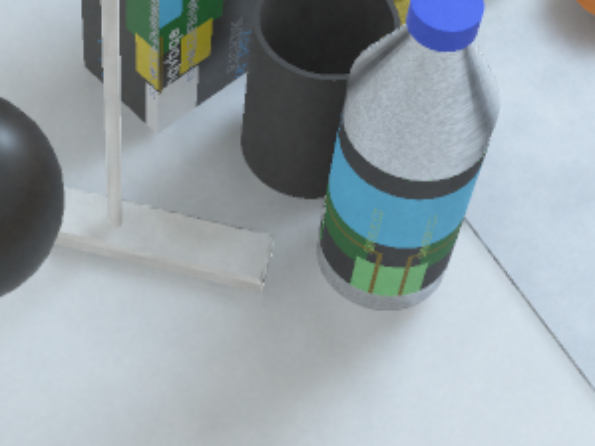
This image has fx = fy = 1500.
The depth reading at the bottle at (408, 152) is 63.8 cm.
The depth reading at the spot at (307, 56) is 79.3 cm.
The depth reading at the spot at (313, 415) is 71.7 cm.
